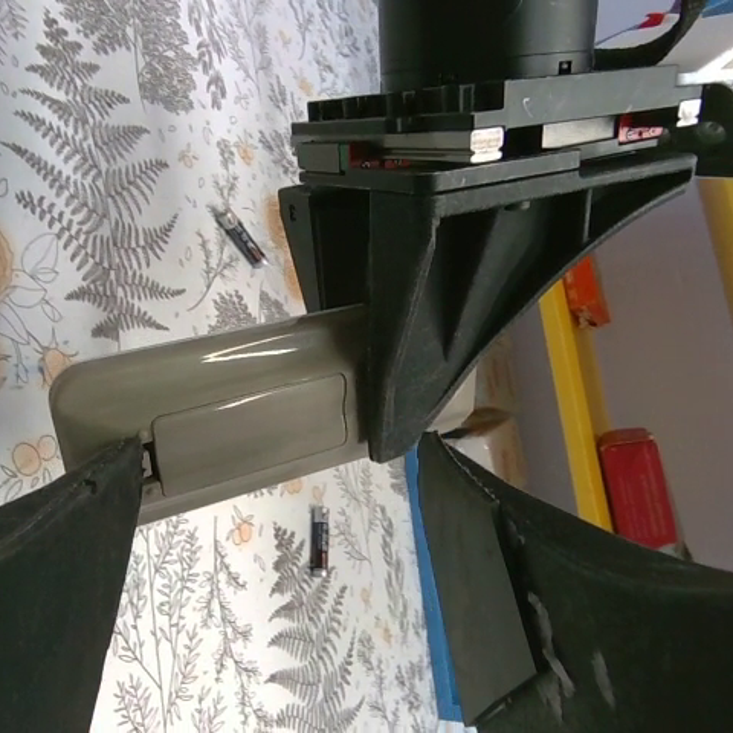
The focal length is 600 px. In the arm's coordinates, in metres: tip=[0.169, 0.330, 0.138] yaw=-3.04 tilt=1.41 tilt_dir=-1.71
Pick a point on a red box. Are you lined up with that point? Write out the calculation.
Red box: pixel (642, 510)
Where the gripper would land, going straight down: (226, 460)
Error right in the image ≈ 0.433 m
Error up in the image ≈ 0.048 m (measured parallel to the ground, though from here the point appears below the landing spot)
Image right, in the arm's axes = (cos(yaw), sin(yaw)) = (cos(-3.04), sin(-3.04)) = (-0.995, -0.101)
Image up, in the arm's axes = (-sin(yaw), cos(yaw)) = (0.101, -0.995)
Move = error right × image right + error up × image up = 0.433 × (-0.995, -0.101) + 0.048 × (0.101, -0.995) = (-0.426, -0.091) m
Goal = tip + move = (0.169, 0.330) + (-0.426, -0.091) = (-0.257, 0.239) m
Distance to move = √((-0.426)² + (-0.091)²) = 0.436 m
Lined up (within 0.02 m)? 0.436 ≥ 0.02, so no
